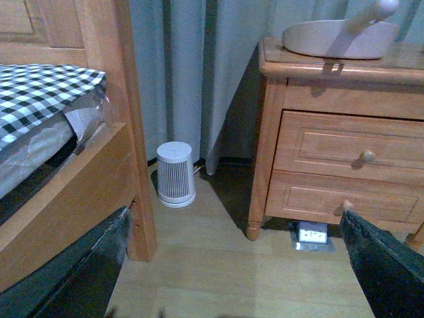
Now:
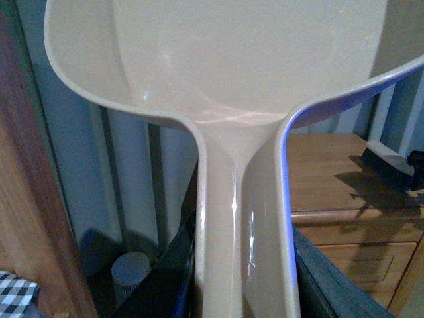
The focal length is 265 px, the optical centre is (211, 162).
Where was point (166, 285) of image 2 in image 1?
on the gripper
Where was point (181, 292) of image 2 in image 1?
on the gripper
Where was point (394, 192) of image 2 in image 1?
out of view
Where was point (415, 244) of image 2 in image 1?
out of view
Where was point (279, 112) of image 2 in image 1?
out of view
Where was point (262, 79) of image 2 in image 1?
out of view
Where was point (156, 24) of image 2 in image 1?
out of view
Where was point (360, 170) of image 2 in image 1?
out of view
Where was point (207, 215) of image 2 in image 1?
moved
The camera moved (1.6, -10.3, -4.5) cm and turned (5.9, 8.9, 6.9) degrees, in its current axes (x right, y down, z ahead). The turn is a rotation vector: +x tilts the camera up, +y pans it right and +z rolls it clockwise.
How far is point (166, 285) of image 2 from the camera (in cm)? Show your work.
Match in image 1: it moves with the camera, so can't triangulate
Estimated depth ≈ 6.5 cm
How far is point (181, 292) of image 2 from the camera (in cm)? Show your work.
Match in image 1: it moves with the camera, so can't triangulate
Estimated depth ≈ 6.5 cm
